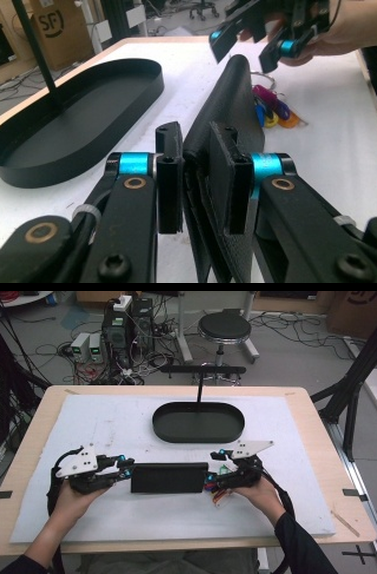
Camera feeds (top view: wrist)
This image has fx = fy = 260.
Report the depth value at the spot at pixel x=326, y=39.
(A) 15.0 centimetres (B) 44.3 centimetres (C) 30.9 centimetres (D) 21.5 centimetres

C

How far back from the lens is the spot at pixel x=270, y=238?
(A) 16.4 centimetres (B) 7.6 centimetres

B

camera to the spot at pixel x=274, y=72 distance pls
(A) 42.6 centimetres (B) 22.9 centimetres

A

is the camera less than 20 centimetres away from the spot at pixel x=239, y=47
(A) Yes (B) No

B

